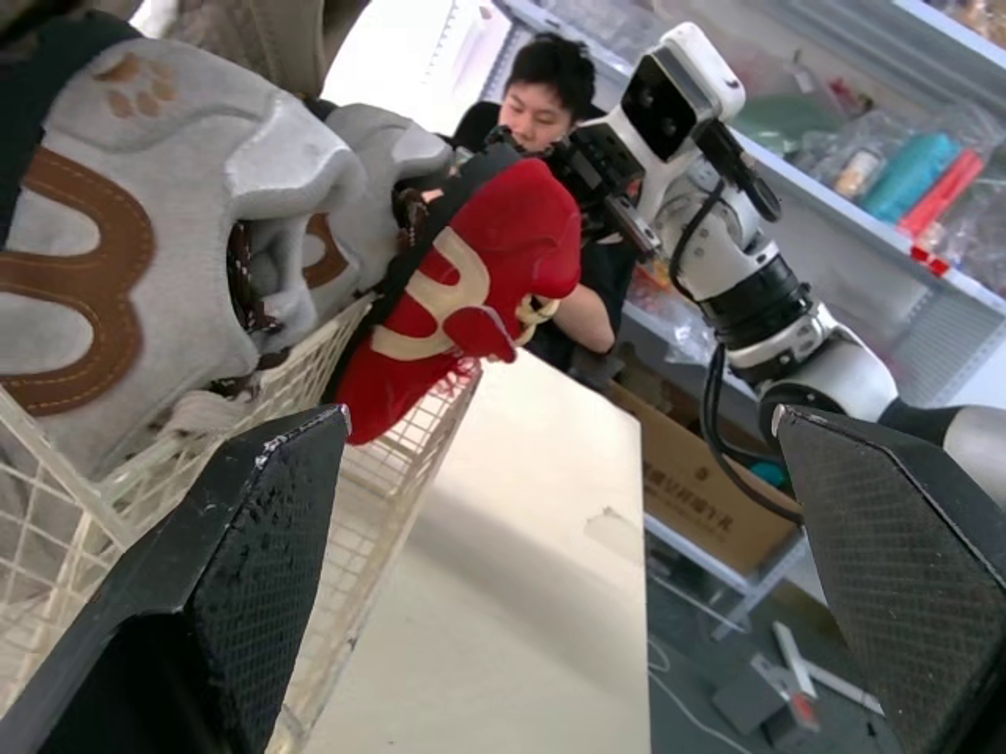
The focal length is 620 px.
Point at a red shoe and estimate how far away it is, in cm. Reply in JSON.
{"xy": [508, 250], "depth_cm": 24.2}
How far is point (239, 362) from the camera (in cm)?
15.3
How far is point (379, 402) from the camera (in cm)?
27.6
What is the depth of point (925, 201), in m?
1.361
